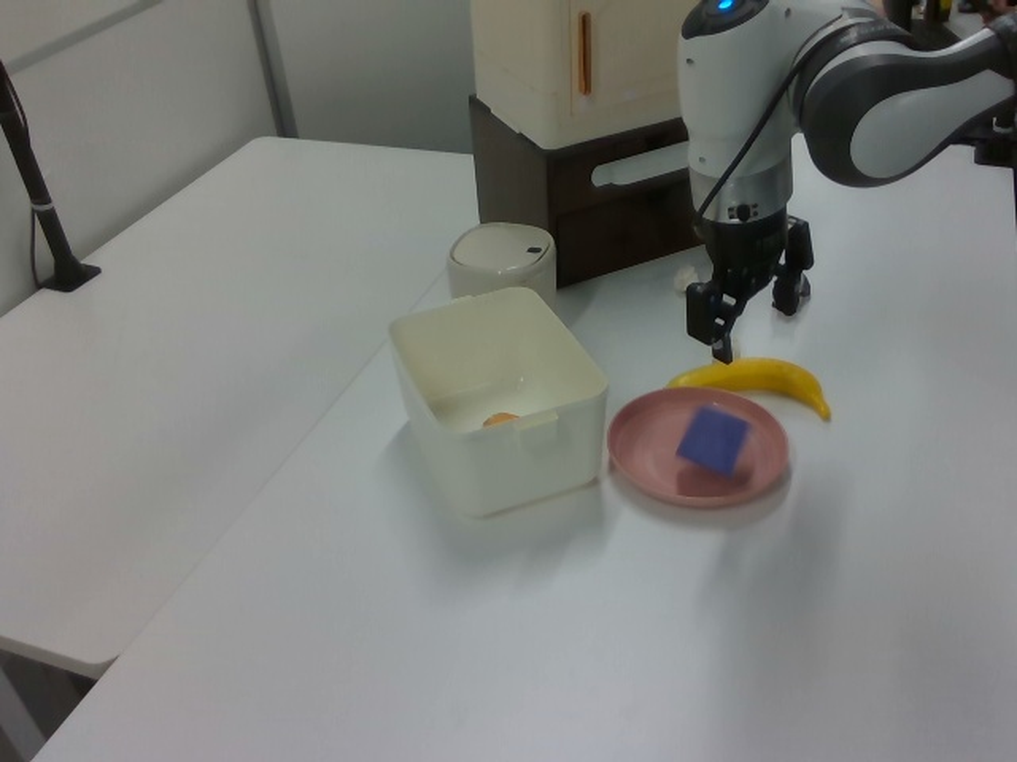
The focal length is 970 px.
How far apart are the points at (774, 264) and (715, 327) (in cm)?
8.0
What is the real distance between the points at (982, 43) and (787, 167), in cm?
17.9
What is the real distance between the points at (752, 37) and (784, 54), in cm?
4.1
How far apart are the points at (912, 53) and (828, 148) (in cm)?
8.6
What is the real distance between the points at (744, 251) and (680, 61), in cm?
18.4
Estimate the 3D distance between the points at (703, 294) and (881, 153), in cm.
22.9
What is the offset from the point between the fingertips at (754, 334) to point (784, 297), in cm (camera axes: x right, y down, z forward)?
3.0, -3.7, -0.1
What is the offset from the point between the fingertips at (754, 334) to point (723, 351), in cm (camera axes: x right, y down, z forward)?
-3.7, 1.9, -3.1
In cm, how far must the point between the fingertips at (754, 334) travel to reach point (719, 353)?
5.9
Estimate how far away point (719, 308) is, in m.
0.925
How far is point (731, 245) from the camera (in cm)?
86.4
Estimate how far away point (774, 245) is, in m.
0.866
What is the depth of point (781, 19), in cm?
73.8
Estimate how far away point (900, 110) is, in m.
0.679
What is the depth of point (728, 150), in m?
0.793
